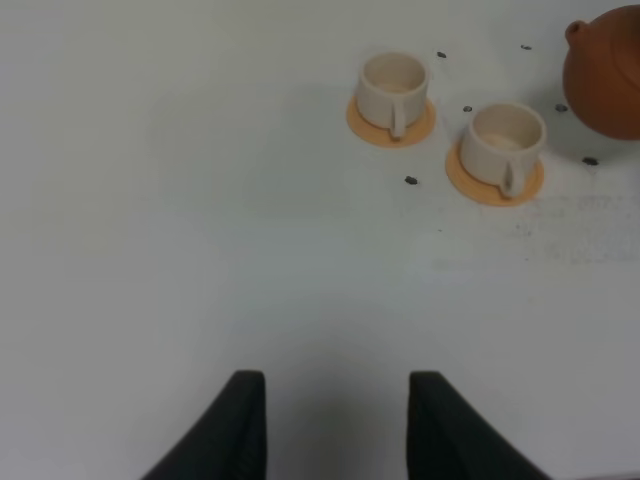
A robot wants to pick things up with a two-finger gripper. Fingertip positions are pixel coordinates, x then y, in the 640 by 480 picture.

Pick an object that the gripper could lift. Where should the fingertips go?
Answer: [[448, 140], [551, 165]]

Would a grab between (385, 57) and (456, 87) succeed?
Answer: No

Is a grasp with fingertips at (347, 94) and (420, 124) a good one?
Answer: Yes

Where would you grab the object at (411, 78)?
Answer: [[344, 92], [439, 99]]

